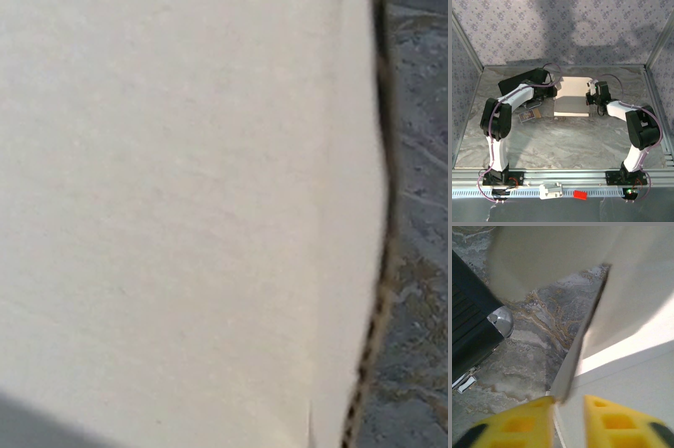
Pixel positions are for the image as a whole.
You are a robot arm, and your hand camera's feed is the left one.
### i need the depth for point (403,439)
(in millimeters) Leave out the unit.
164

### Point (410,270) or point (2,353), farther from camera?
point (410,270)

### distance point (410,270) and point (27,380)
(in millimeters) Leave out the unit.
109

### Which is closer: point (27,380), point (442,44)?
point (27,380)

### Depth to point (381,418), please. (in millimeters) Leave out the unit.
167

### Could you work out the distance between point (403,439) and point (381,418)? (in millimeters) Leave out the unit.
8

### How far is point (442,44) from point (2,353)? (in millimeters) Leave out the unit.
177

